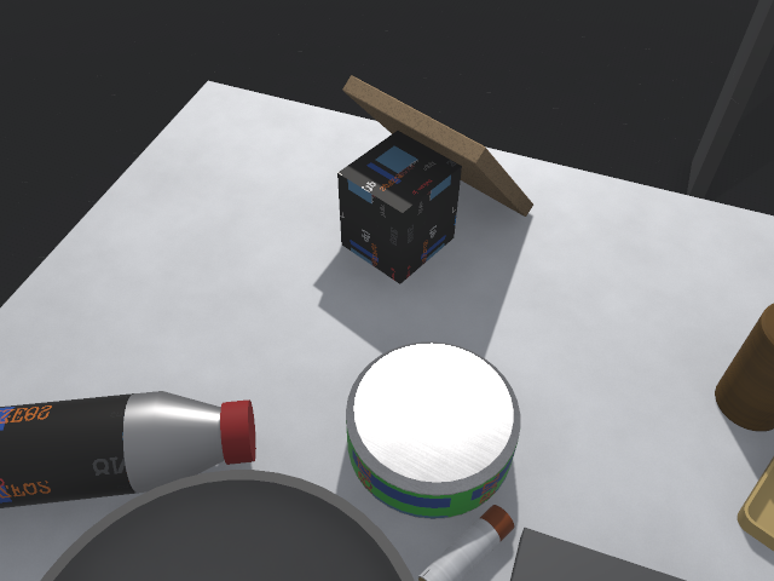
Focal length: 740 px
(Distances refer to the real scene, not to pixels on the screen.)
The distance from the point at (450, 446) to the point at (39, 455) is 7.3 inches.
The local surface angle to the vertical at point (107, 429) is 78°.
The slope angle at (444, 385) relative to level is 0°.
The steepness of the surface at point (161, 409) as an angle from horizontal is 23°.
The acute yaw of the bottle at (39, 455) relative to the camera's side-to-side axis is 7°.
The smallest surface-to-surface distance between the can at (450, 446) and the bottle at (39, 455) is 1.8 inches.
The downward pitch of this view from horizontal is 50°.
